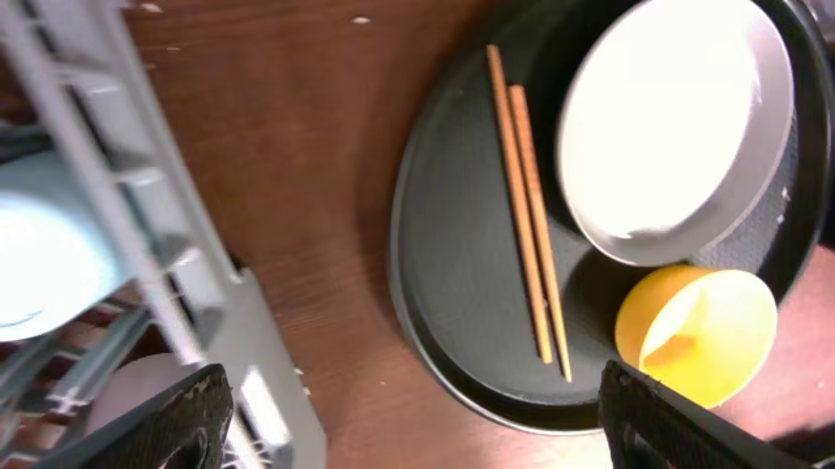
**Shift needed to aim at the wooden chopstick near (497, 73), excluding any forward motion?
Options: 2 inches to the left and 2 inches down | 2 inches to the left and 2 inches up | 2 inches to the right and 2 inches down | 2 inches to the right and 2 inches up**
2 inches to the right and 2 inches up

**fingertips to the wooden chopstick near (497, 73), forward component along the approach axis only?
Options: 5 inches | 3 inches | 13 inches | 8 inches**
8 inches

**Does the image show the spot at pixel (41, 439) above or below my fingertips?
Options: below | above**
below

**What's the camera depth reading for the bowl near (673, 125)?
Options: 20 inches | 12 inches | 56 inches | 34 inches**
12 inches

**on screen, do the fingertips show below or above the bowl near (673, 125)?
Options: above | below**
below

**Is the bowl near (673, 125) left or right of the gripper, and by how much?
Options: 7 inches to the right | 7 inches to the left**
7 inches to the right

